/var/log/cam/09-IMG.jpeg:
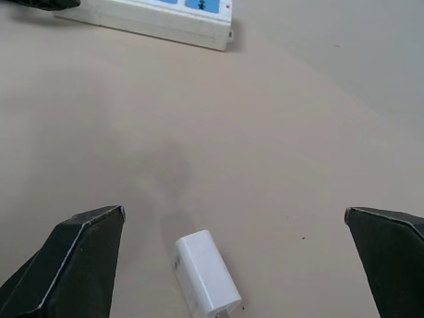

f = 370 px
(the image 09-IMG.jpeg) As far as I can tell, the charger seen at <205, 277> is two hundred six millimetres from the camera.
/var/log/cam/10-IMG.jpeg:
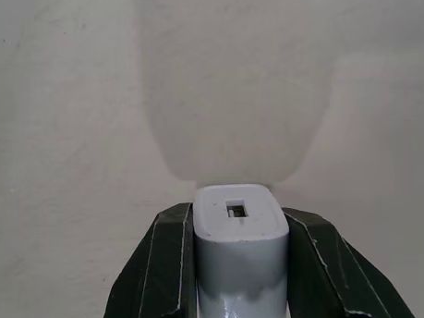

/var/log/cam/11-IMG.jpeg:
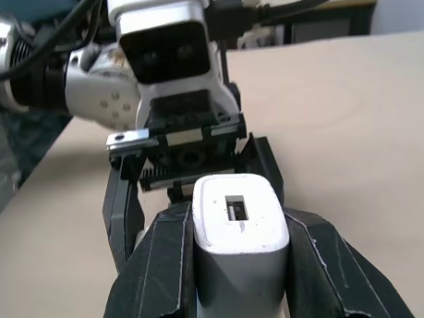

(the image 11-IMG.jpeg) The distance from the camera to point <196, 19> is one hundred sixty-four millimetres.
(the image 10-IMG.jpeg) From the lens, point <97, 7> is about ninety-two millimetres away.
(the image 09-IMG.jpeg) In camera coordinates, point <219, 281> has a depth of two hundred six millimetres.
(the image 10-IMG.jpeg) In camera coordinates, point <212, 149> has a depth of one hundred four millimetres.
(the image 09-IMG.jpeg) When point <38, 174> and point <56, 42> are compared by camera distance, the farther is point <56, 42>.
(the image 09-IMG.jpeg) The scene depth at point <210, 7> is three hundred sixty-seven millimetres.
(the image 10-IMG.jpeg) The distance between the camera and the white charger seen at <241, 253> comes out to seventy-eight millimetres.
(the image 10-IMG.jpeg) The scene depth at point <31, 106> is one hundred two millimetres.
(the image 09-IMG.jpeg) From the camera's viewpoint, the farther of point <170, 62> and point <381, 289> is point <170, 62>.
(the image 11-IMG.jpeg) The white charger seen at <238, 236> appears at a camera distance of eighty millimetres.
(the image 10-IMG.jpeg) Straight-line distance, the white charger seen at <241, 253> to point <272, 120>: forty millimetres.
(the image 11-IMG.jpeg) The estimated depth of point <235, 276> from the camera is seventy-nine millimetres.
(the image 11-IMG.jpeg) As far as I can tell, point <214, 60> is one hundred eighty-six millimetres from the camera.
